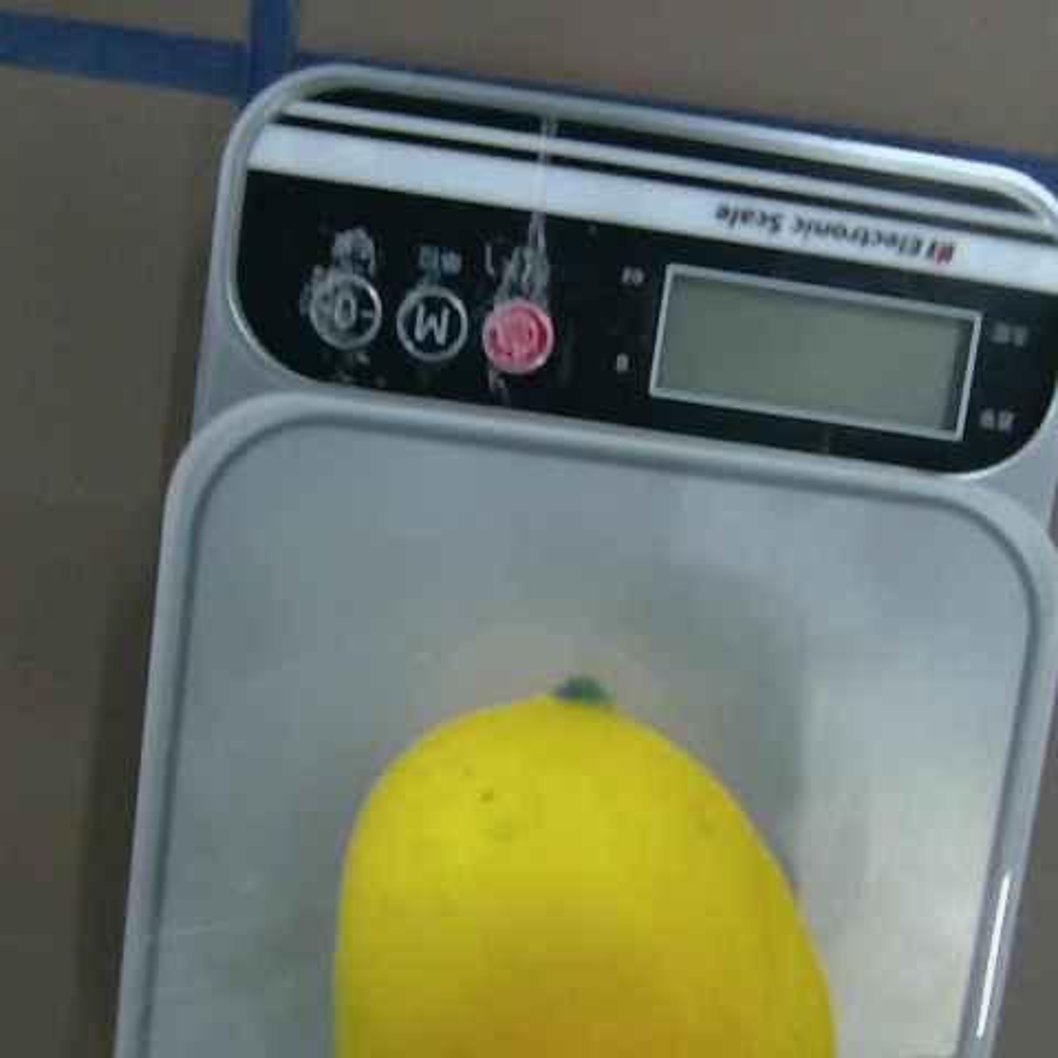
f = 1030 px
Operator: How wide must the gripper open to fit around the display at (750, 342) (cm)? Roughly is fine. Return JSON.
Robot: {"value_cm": 2}
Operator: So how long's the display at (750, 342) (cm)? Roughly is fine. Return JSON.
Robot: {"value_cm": 5}
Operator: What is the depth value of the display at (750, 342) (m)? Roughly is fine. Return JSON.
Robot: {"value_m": 0.17}
